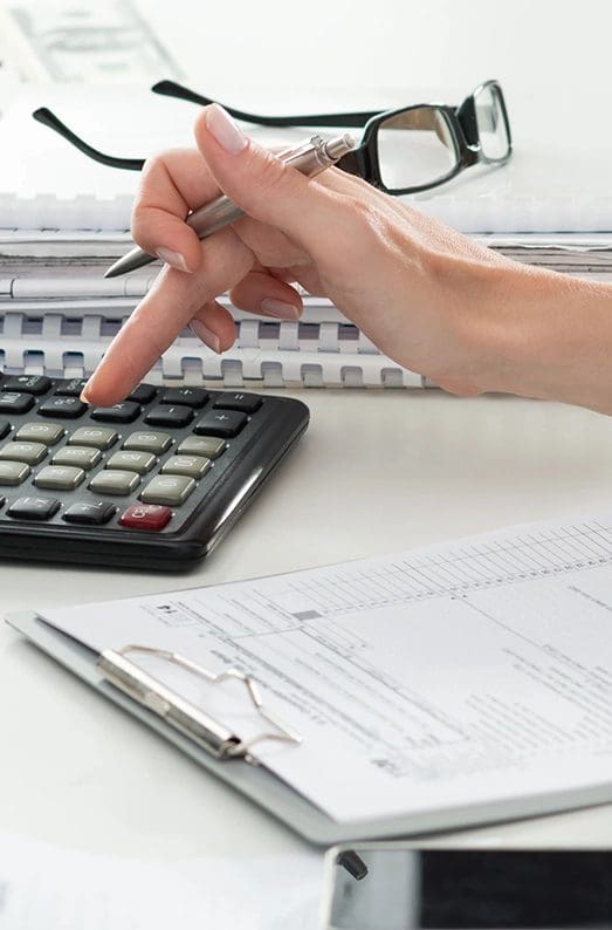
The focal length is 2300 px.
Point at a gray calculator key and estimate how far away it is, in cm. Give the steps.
Location: (167, 490)
Edge pixels: (141, 494), (194, 485)
Size in pixels = √((194 - 141)² + (494 - 485)²) = 54 px
Actual size ≈ 1.7 cm
Depth = focal length × actual size / size in pixels = 2300 × 1.7 / 54 = 72.4 cm
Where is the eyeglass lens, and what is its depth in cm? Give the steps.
Location: (415, 148)
Edge pixels: (386, 186), (442, 113)
Size in pixels = √((442 - 386)² + (186 - 113)²) = 92 px
Actual size ≈ 3.9 cm
Depth = focal length × actual size / size in pixels = 2300 × 3.9 / 92 = 97.5 cm
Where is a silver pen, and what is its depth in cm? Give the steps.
Location: (228, 211)
Edge pixels: (104, 277), (350, 136)
Size in pixels = √((350 - 104)² + (277 - 136)²) = 284 px
Actual size ≈ 8.9 cm
Depth = focal length × actual size / size in pixels = 2300 × 8.9 / 284 = 72.1 cm
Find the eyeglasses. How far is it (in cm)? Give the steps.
Location: (384, 137)
Edge pixels: (36, 116), (510, 141)
Size in pixels = √((510 - 36)² + (141 - 116)²) = 475 px
Actual size ≈ 19.7 cm
Depth = focal length × actual size / size in pixels = 2300 × 19.7 / 475 = 95.4 cm
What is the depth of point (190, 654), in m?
0.616
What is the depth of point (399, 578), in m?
0.669
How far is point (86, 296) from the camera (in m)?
0.839
